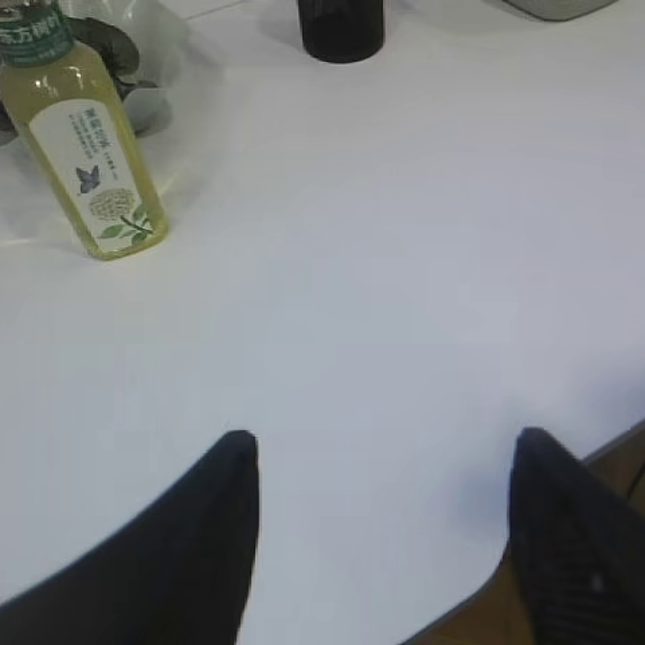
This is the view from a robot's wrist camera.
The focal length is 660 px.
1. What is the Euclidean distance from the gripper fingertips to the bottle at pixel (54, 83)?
0.346 m
